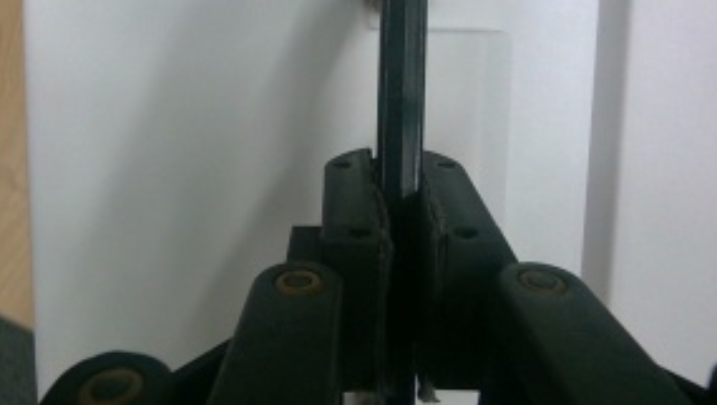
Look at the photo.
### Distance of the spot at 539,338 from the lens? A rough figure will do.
~6 centimeters

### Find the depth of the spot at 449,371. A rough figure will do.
~8 centimeters

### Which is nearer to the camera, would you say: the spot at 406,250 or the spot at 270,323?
The spot at 270,323

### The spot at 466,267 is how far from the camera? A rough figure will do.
~8 centimeters

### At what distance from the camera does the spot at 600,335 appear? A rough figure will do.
~6 centimeters

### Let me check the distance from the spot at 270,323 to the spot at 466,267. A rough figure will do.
~3 centimeters

